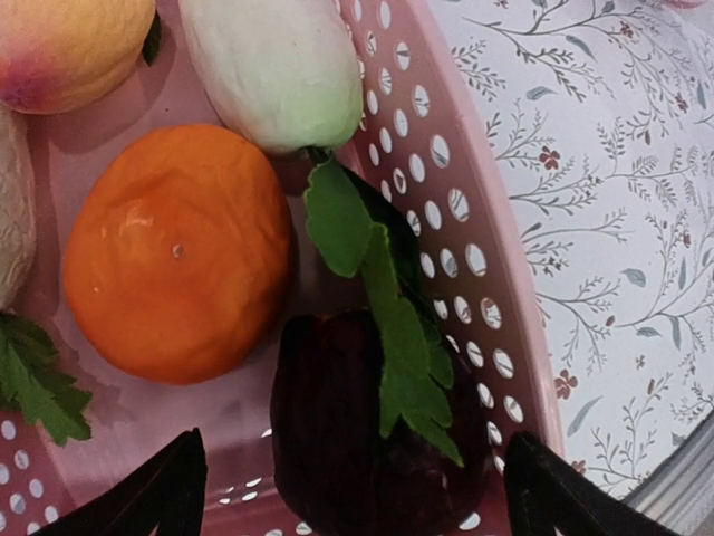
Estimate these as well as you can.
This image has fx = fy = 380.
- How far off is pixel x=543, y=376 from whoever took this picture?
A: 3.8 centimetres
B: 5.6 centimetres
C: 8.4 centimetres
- C
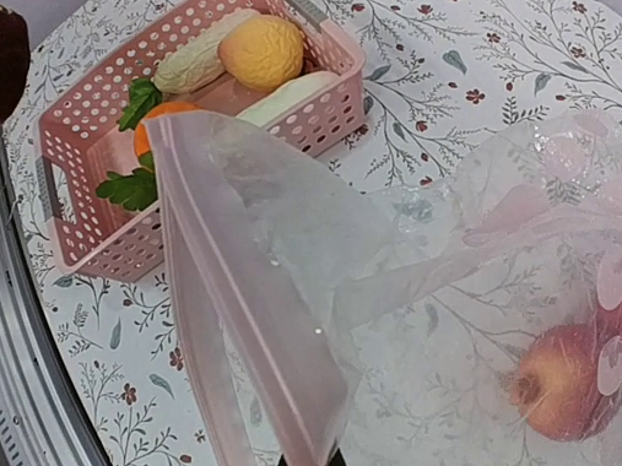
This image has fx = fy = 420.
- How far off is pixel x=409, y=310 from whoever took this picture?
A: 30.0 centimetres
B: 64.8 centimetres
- A
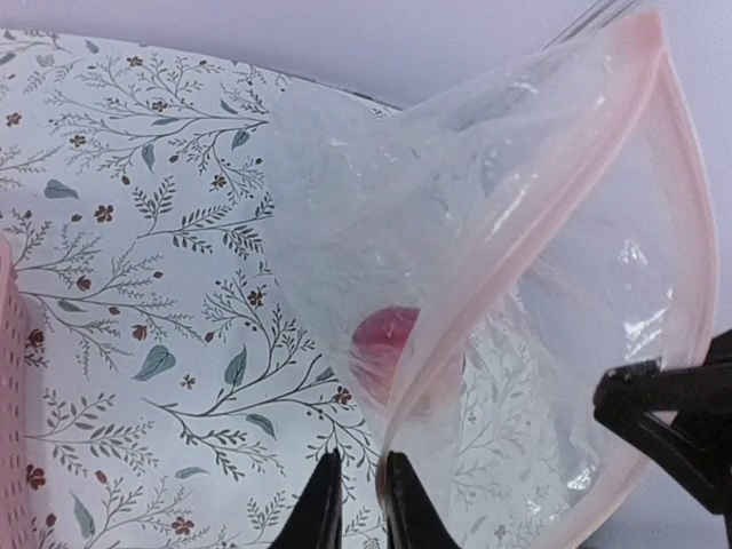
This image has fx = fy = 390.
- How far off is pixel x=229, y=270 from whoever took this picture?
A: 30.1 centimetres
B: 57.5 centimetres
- A
